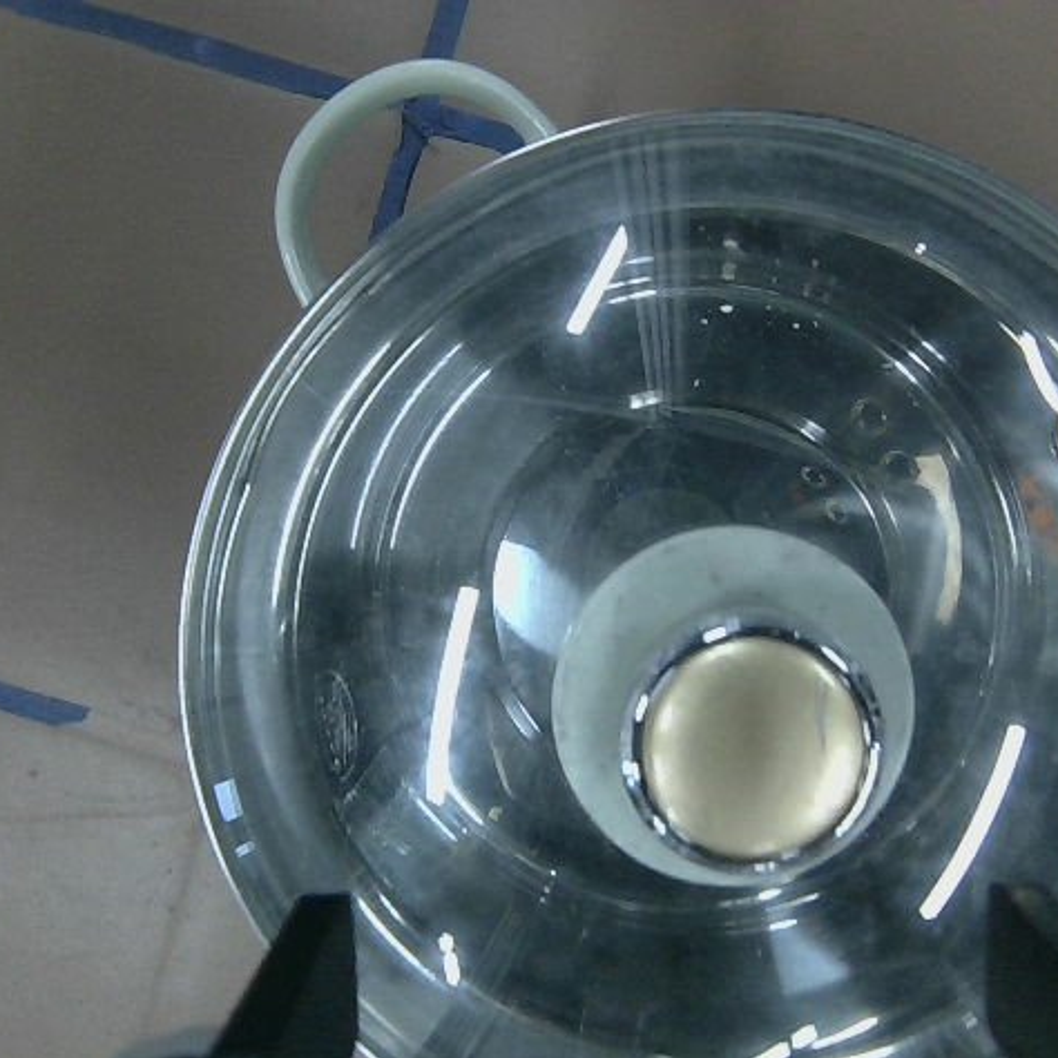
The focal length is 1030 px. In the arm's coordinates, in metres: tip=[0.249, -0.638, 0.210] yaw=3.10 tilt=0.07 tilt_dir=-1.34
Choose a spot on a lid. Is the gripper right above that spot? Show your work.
Lid: pixel (728, 563)
Spot straight below the gripper: (660, 871)
Offset right in the image ≈ 0.014 m
Offset up in the image ≈ 0.054 m
Image right, in the arm's axes = (cos(yaw), sin(yaw)) = (cos(3.10), sin(3.10)) = (-0.999, 0.042)
Image up, in the arm's axes = (-sin(yaw), cos(yaw)) = (-0.042, -0.999)
Move = offset right · image right + offset up · image up = 0.014 · (-0.999, 0.042) + 0.054 · (-0.042, -0.999) = (-0.016, -0.053) m
Goal = tip + move = (0.249, -0.638) + (-0.016, -0.053) = (0.233, -0.691) m
Distance to move = √((-0.016)² + (-0.053)²) = 0.055 m
Lined up (within 0.02 m)? 0.055 ≥ 0.02, so no
